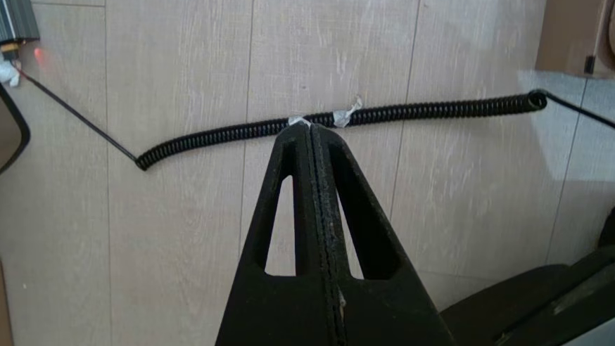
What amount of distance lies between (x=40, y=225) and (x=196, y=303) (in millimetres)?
277

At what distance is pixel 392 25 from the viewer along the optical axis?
57.5cm

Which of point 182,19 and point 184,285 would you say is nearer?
point 182,19

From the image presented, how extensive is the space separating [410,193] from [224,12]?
0.342 metres

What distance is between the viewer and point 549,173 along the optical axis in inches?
23.70

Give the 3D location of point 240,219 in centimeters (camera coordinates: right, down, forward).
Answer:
(-9.9, 6.7, 65.2)

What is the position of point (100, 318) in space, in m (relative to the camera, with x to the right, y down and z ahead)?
(-0.335, 0.234, 0.713)

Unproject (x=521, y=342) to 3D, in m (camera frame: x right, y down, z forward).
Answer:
(0.181, 0.146, 0.411)

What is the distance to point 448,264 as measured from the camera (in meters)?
0.642

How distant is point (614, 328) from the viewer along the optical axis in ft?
1.208

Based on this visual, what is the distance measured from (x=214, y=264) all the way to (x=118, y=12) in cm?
38.2

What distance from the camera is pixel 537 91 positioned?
477mm

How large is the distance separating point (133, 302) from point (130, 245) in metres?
0.096

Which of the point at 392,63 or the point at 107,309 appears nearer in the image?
the point at 392,63

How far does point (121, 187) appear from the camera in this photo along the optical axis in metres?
0.658

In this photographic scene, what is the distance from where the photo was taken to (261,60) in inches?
23.48

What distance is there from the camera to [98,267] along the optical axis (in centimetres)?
69.3

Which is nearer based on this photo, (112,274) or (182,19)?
(182,19)

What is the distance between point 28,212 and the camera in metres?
0.684

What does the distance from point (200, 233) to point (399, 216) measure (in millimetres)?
283

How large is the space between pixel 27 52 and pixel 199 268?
40.1 cm
